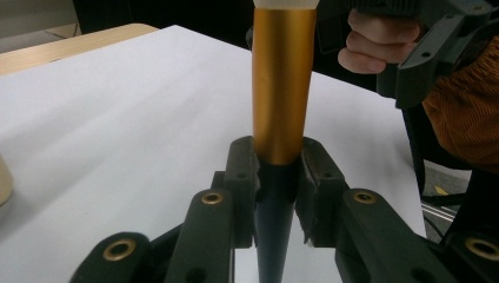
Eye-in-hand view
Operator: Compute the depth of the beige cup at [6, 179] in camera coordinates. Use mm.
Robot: The beige cup at [6, 179] sits about 178 mm away.
